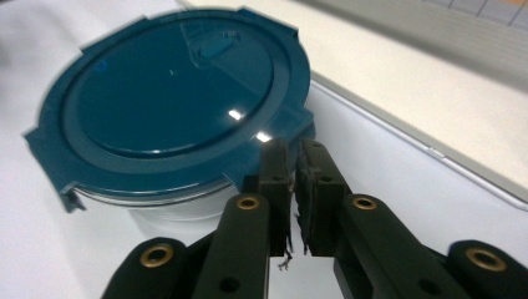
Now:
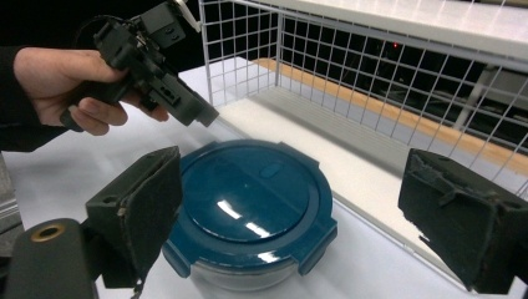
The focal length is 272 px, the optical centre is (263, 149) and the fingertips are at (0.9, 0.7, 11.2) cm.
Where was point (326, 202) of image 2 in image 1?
[300, 83]
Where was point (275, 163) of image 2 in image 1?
[226, 37]
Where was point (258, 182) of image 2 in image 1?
[193, 65]
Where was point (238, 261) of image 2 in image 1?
[140, 184]
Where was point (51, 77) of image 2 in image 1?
out of view
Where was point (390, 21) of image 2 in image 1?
out of view
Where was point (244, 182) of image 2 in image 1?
[171, 68]
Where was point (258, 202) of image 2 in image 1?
[187, 93]
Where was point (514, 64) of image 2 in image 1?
out of view
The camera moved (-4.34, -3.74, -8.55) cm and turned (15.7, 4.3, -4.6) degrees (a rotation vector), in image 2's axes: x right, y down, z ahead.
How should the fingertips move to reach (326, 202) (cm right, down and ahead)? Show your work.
In image 1: (300, 83)
Lens distortion: small
With the camera's turn undone = (300, 83) rotated by (-15.7, -4.3, 4.6) degrees = (281, 161)
Shift in x = 281 - 326 = -45 px
Pixels from centre = 281 - 263 = 18 px
Depth = (focal length * move right - pixels from centre * move ahead) / shift = (272 * (-4.34) - 18 * (-8.55)) / (-45) = (-1180.48 - (-153.9)) / (-45) = -1026.58 / (-45) = 22.8 cm
Right of the camera = (x - centre x) * depth / focal length = (326 - 263) * 22.8 / 272 = 5.3 cm
Down from the camera = (y - centre y) * depth / focal length = (202 - 149) * 22.8 / 272 = 4.4 cm
From the fingertips = (right, down, depth) - fingertips = (5.3, 4.4, 22.8) - (0.9, 0.7, 11.2) = (4.4, 3.7, 11.6) cm
Is that point where the fingertips would close? no
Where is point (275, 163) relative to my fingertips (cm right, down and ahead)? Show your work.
In image 1: (226, 37)
Lens distortion: small
With the camera's turn undone = (226, 37) rotated by (-15.7, -4.3, 4.6) degrees = (214, 113)
Shift in x = 214 - 275 = -61 px
Pixels from centre = 214 - 263 = -49 px
Depth = (focal length * move right - pixels from centre * move ahead) / shift = (272 * (-4.34) - (-49) * (-8.55)) / (-61) = (-1180.48 - 418.95) / (-61) = -1599.43 / (-61) = 26.2 cm
Right of the camera = (x - centre x) * depth / focal length = (275 - 263) * 26.2 / 272 = 1.2 cm
Down from the camera = (y - centre y) * depth / focal length = (163 - 149) * 26.2 / 272 = 1.3 cm
From the fingertips = (right, down, depth) - fingertips = (1.2, 1.3, 26.2) - (0.9, 0.7, 11.2) = (0.3, 0.6, 15.0) cm
Is that point where the fingertips would close? no
